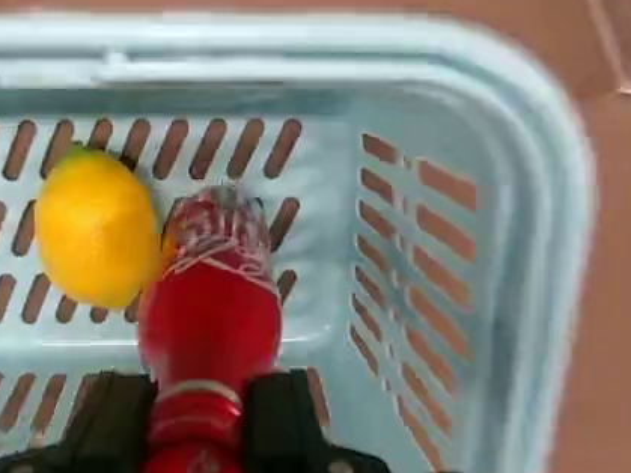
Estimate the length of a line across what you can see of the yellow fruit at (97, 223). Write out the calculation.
Real span ≈ 8.4 cm
Opposite edges: (97, 149), (97, 306)
Apparent span = 306 - 149 = 157 px
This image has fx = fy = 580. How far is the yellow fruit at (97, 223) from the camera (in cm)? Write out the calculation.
Distance from the camera = focal length · real span / apparent span = 580 · 8.4 / 157 = 31.0 cm
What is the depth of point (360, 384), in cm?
32.3
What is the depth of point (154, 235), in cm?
31.6
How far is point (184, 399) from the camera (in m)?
0.127
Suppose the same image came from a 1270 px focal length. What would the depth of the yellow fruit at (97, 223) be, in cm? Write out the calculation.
Distance from the camera = focal length · real span / apparent span = 1270 · 8.4 / 157 = 67.9 cm
